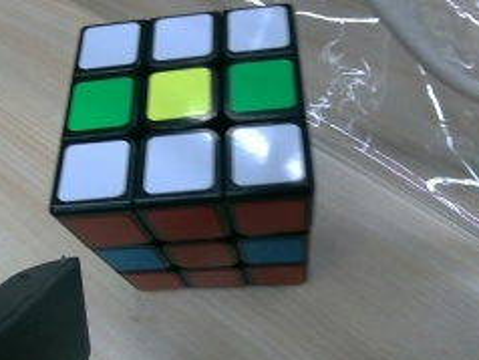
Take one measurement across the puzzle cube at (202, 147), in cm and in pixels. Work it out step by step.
Physical size ~ 5.5 cm
Opposite edges: (59, 153), (308, 143)
Apparent size = sqrt((308 - 59)**2 + (153 - 143)**2) = 249 px
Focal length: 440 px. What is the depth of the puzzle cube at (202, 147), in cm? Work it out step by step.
Distance from the camera = focal length * physical size / apparent size = 440 * 5.5 / 249 = 9.7 cm
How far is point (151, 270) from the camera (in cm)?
12.3
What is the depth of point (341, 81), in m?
0.170
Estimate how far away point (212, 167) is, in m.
0.092
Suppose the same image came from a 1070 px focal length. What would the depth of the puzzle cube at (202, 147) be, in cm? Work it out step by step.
Distance from the camera = focal length * physical size / apparent size = 1070 * 5.5 / 249 = 23.6 cm
